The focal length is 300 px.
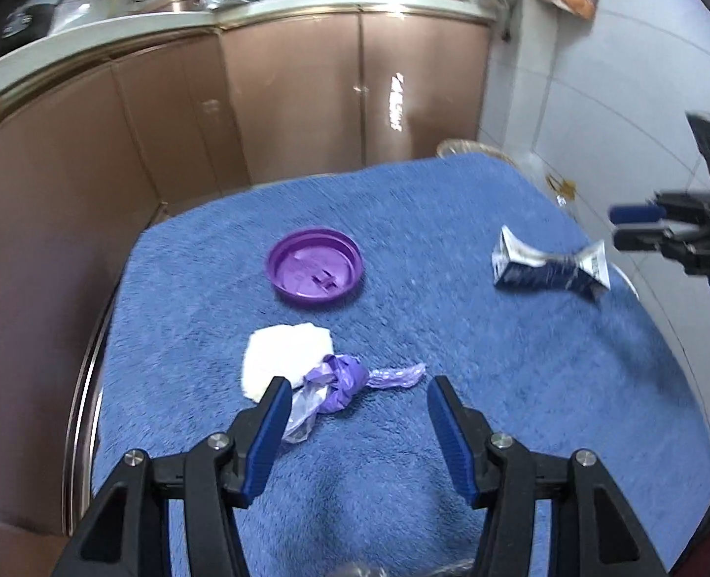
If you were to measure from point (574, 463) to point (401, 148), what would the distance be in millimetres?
1178

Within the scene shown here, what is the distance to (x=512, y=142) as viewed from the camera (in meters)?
0.872

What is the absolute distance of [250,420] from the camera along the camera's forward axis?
86mm

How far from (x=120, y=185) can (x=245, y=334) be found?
0.362 meters

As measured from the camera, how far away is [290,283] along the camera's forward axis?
0.881 ft

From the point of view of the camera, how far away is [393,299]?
0.859 feet

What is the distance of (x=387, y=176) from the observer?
390 mm

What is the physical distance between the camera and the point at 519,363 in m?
0.216

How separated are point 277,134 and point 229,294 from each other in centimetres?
91.9

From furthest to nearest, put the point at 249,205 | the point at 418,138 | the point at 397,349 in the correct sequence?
the point at 418,138, the point at 249,205, the point at 397,349

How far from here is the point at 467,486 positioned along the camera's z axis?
6.3 cm

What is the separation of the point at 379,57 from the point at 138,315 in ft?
3.289

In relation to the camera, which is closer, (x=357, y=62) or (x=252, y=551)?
(x=252, y=551)

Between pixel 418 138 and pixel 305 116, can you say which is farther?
pixel 418 138

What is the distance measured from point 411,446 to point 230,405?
0.447 feet

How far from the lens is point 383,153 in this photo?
42.69 inches

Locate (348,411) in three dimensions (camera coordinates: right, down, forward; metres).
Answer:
(-0.005, 0.086, 0.200)

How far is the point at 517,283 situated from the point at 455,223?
102 millimetres

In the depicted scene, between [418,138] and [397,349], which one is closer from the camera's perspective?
[397,349]

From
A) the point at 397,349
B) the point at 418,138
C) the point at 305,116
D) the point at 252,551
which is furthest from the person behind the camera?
the point at 418,138

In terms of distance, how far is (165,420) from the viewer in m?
0.192

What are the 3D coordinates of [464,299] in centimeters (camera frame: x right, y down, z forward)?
(9.8, 0.9, 26.0)

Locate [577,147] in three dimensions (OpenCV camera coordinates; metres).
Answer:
(0.661, -0.437, 0.656)
